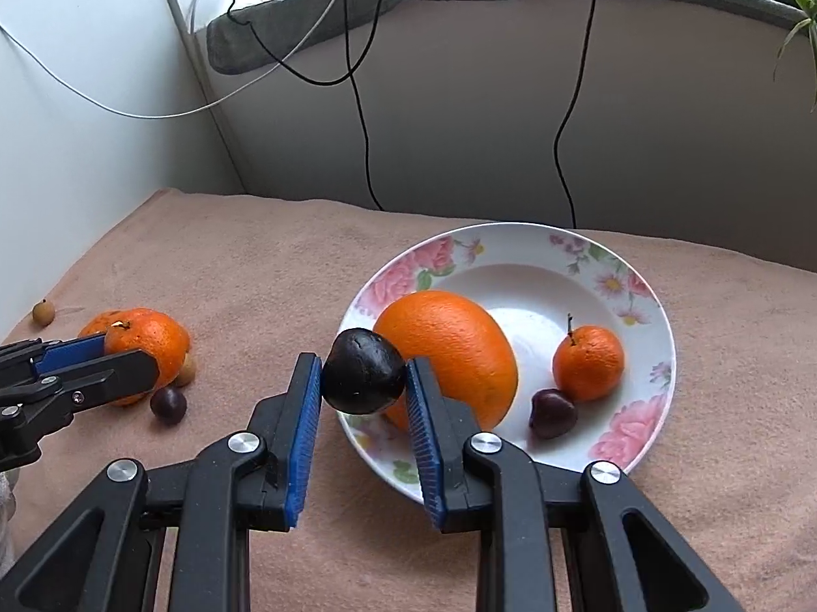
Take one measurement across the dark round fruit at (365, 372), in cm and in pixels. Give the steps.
Real size ≈ 2.6 cm
Endpoints: (347, 413), (382, 337)
Apparent size = sqrt((382 - 347)^2 + (413 - 337)^2) = 84 px
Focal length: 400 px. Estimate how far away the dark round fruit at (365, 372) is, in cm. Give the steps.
Distance = focal length * real size / apparent size = 400 * 2.6 / 84 = 12.4 cm
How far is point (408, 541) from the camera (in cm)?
15.1
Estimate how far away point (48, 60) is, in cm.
32.1
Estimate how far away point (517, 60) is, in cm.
32.7
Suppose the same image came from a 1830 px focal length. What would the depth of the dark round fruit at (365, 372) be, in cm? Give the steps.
Distance = focal length * real size / apparent size = 1830 * 2.6 / 84 = 56.6 cm
